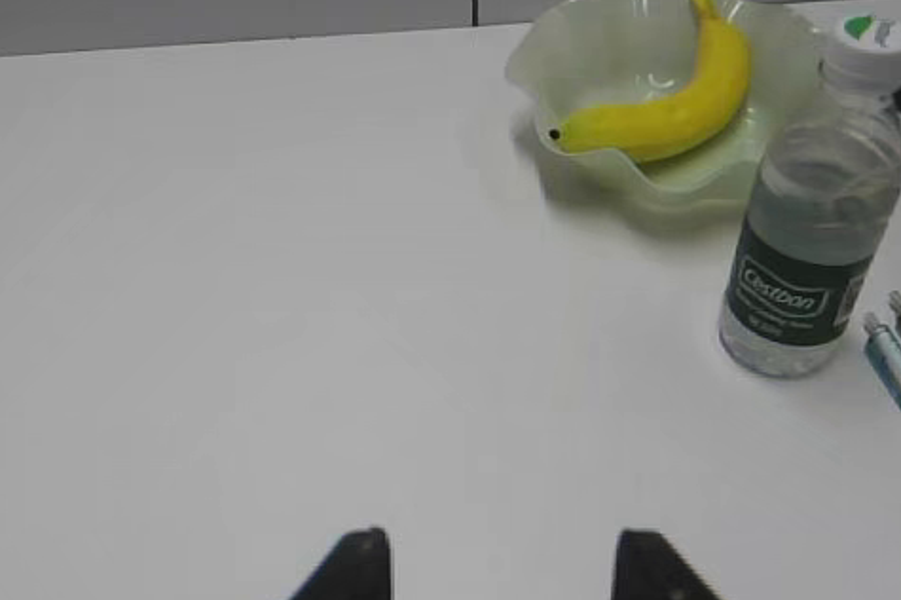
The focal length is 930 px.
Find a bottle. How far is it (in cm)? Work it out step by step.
Location: (829, 177)
Endpoints: (765, 372), (883, 19)
Apparent span = √((883 - 765)² + (372 - 19)²) = 372 px
True span ≈ 16.7 cm
Depth = focal length × true span / apparent span = 930 × 16.7 / 372 = 41.8 cm
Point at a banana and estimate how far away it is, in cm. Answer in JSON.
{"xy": [653, 130], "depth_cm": 55.3}
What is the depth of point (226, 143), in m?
0.603
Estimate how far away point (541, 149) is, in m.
0.599
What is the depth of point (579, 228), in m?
0.545
